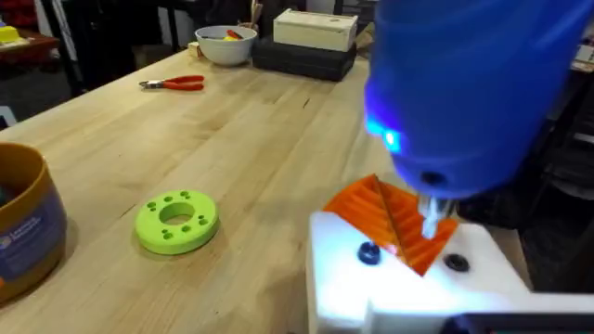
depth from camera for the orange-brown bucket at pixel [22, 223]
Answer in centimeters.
27.8 centimeters
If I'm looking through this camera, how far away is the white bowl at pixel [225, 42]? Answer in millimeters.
787 millimeters
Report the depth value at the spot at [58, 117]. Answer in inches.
23.3 inches
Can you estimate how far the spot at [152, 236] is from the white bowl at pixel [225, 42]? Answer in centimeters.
57.2 centimeters
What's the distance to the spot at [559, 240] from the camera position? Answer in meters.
1.460 meters
